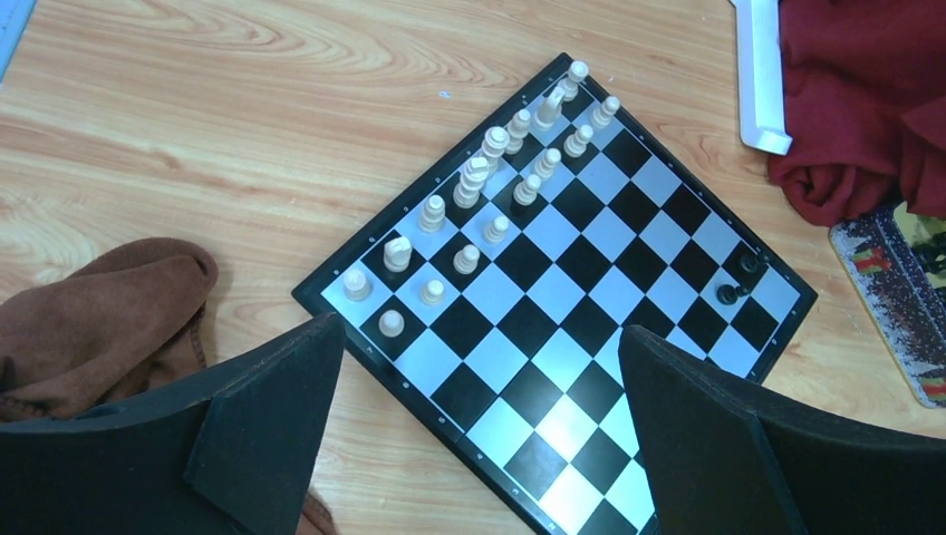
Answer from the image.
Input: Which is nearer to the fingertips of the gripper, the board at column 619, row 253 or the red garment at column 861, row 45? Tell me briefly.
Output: Should be the board.
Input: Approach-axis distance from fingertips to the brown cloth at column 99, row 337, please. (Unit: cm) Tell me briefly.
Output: About 5.6 cm.
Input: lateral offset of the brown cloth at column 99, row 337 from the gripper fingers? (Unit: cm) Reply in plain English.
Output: Roughly 21.1 cm left for the brown cloth at column 99, row 337.
